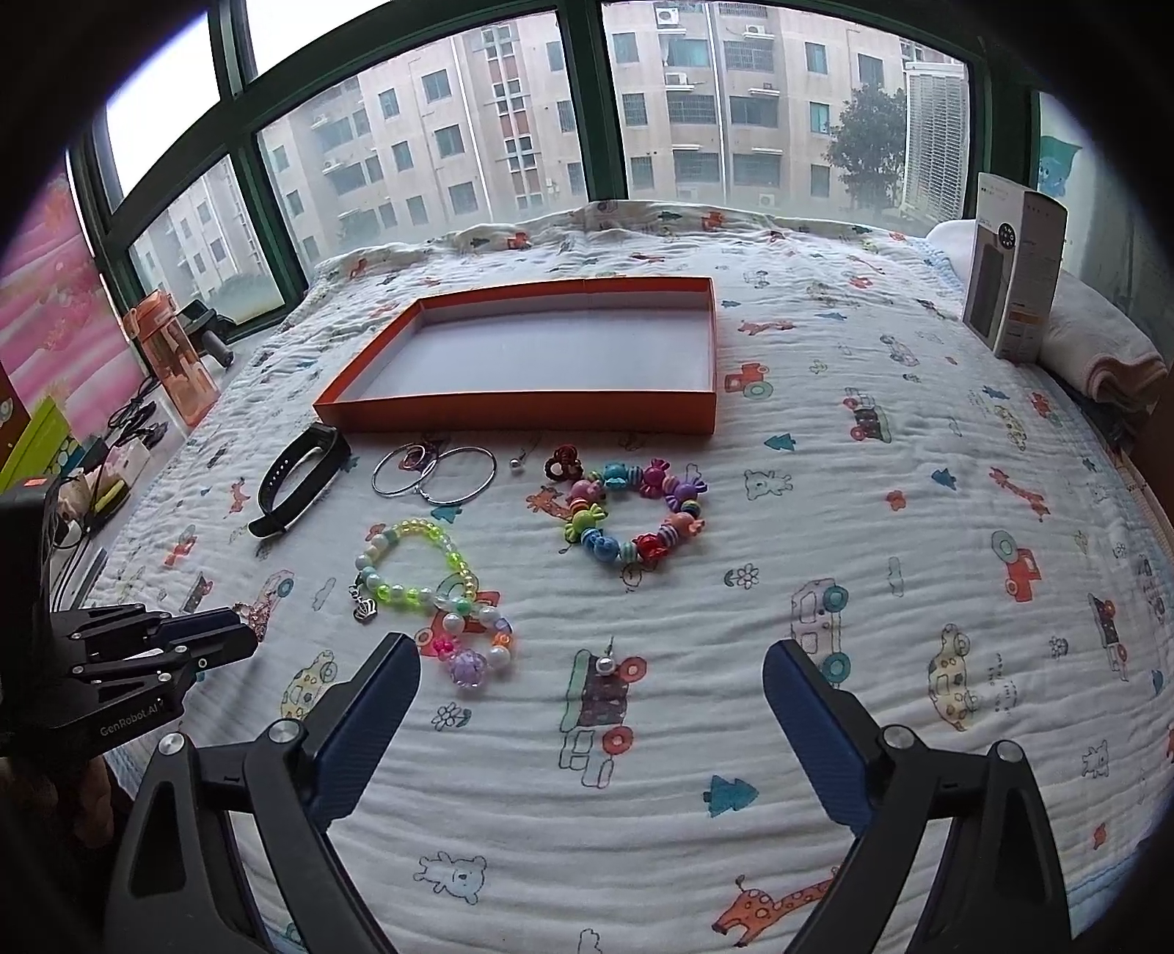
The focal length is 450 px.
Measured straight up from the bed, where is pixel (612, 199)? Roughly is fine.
67 millimeters
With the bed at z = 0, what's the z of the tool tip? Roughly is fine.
49 millimeters
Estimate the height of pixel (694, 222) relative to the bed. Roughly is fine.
30 millimeters
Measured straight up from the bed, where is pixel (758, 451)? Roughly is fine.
0 millimeters
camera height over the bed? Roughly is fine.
169 millimeters
